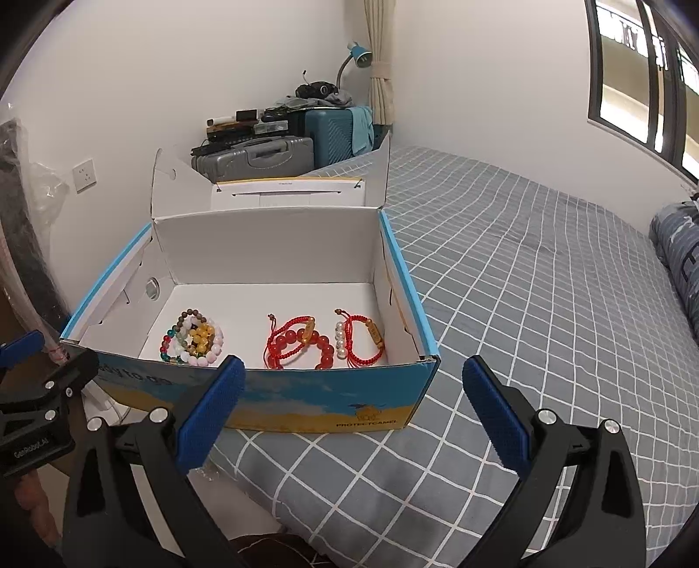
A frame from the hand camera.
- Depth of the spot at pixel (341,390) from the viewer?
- 17.3 centimeters.
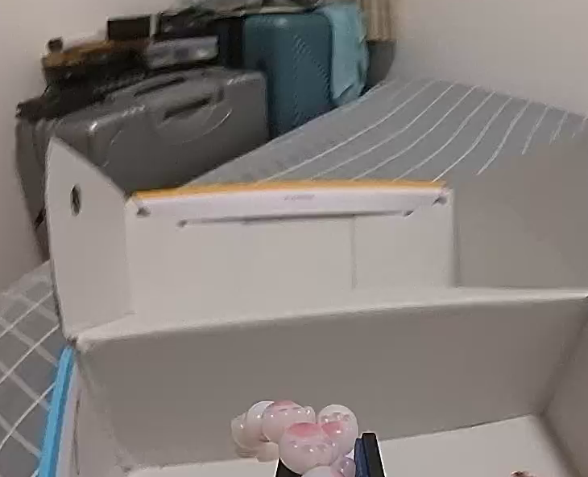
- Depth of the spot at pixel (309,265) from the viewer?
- 50.7 centimeters.
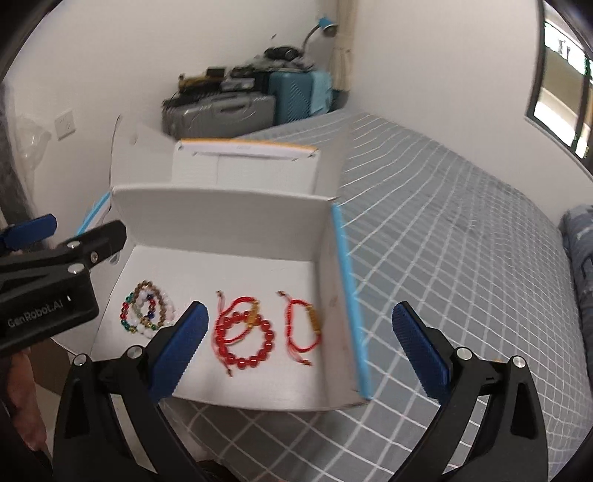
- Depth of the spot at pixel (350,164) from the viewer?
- 70.4 centimeters.
